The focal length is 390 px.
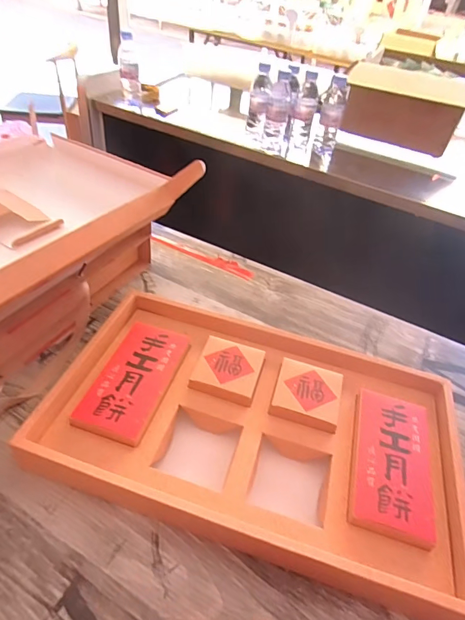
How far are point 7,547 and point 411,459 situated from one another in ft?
1.459

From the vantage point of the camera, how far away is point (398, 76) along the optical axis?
41.12 inches

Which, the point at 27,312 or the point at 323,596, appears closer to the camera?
the point at 323,596

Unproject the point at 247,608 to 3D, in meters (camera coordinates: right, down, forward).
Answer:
(0.014, 0.287, 0.378)

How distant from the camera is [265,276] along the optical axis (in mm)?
780

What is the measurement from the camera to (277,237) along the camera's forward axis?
1391 millimetres

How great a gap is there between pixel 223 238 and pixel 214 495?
112.4 centimetres

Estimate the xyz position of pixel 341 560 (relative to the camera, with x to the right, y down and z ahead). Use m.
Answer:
(0.101, 0.233, 0.365)

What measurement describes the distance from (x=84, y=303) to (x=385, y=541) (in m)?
0.508

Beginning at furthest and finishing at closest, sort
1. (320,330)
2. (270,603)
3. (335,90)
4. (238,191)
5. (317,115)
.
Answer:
1. (238,191)
2. (317,115)
3. (335,90)
4. (320,330)
5. (270,603)

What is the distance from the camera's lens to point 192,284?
0.738m

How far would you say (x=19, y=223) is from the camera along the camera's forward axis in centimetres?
55.0

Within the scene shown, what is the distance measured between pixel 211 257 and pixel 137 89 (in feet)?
2.356

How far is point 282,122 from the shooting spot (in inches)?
39.90

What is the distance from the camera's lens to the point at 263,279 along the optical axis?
0.770 meters

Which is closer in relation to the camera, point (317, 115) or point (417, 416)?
point (417, 416)

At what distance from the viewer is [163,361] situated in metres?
0.528

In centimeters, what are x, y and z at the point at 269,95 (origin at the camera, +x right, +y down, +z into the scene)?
(9.4, -53.7, 98.4)

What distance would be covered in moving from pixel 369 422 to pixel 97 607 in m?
0.348

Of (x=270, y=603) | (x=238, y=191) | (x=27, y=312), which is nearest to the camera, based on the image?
(x=270, y=603)

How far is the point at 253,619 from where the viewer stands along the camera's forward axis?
0.372 m

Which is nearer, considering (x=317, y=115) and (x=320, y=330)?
(x=320, y=330)

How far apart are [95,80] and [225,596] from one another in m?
1.332
